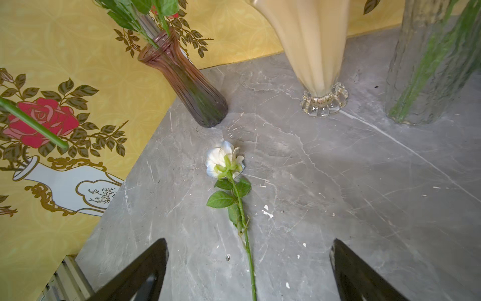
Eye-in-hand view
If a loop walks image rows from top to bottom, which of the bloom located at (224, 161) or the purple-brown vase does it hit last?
The bloom
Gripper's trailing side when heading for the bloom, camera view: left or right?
Right
